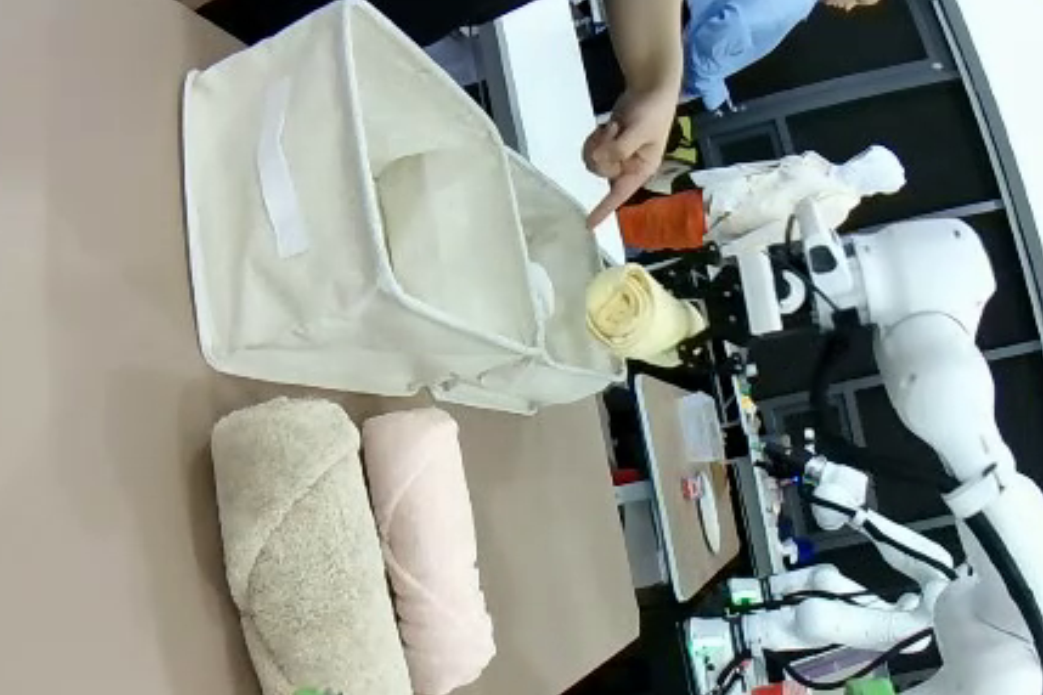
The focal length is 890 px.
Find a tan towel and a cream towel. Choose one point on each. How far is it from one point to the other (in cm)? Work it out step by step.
Tan towel: pixel (307, 569), depth ≈ 46.5 cm
Cream towel: pixel (429, 547), depth ≈ 64.0 cm
Offset across the image ≈ 3.8 cm
Depth offset = 64.0 − 46.5 = 17.5 cm
Total distance = √(offset across the image² + depth offset²) = √(3.8² + 17.5²) = 17.9 cm
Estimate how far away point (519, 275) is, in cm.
74.4
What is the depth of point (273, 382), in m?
0.575
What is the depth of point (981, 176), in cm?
387.6
